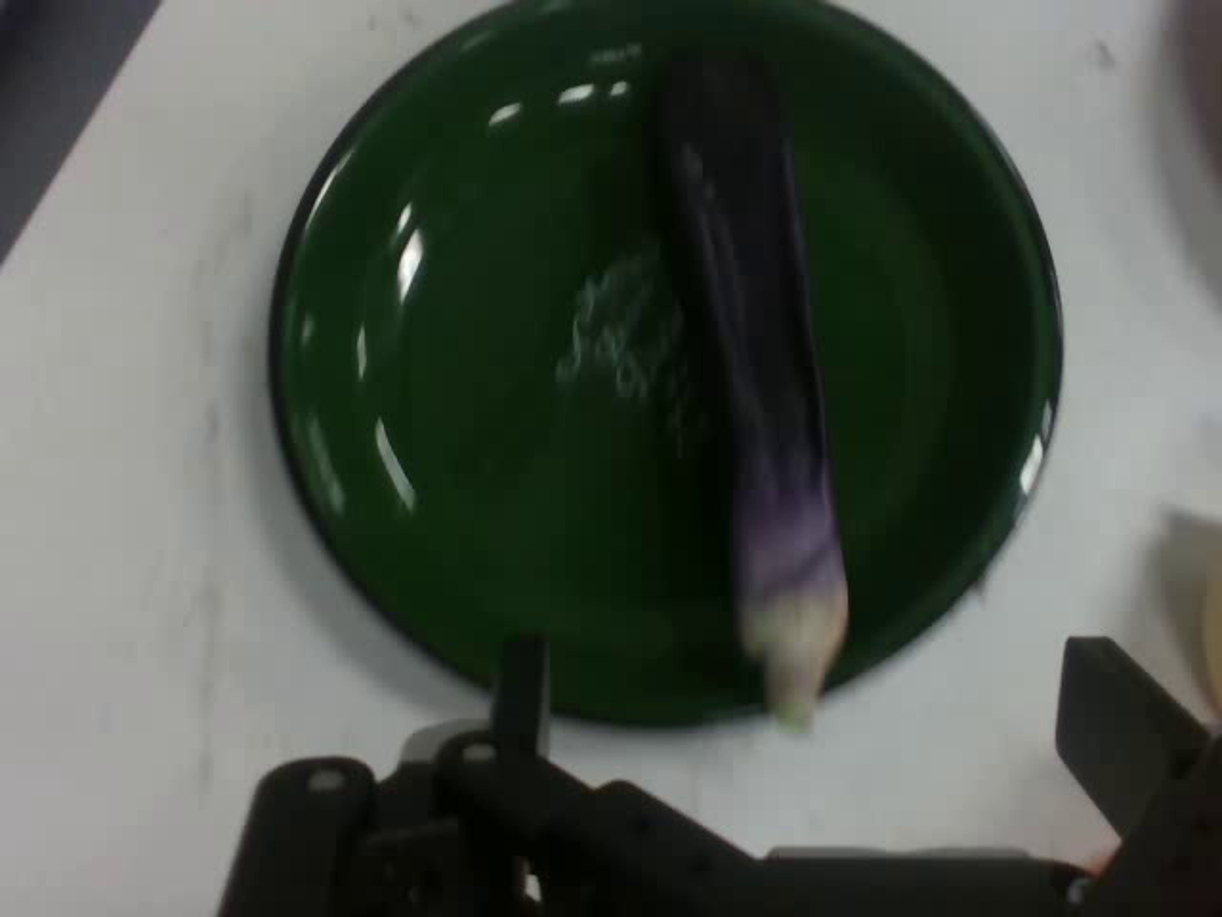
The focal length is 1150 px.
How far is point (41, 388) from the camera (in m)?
0.36
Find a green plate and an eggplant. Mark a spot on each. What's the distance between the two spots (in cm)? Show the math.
Green plate: at (384, 497), depth ≈ 33.7 cm
Eggplant: at (753, 384), depth ≈ 31.6 cm
Difference in the image plane ≈ 11.0 cm
Depth difference = 33.7 − 31.6 = 2.1 cm
Total distance = √(difference in the image plane² + depth difference²) = √(11.0² + 2.1²) = 11.2 cm
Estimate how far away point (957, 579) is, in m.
0.32
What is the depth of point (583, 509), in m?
0.34
